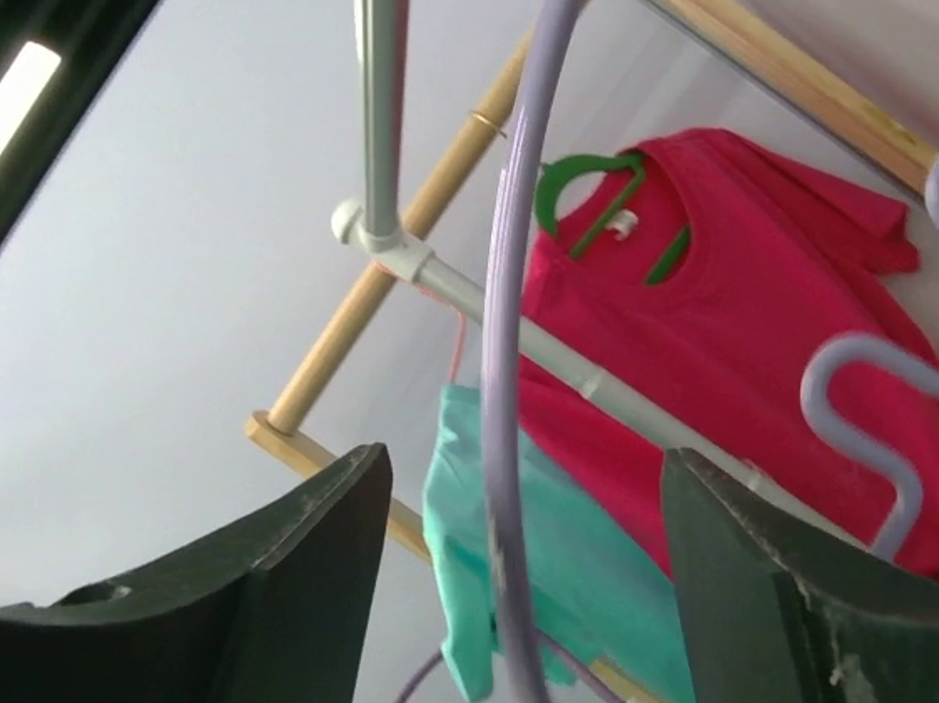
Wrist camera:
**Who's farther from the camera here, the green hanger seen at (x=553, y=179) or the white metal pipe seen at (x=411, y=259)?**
the green hanger

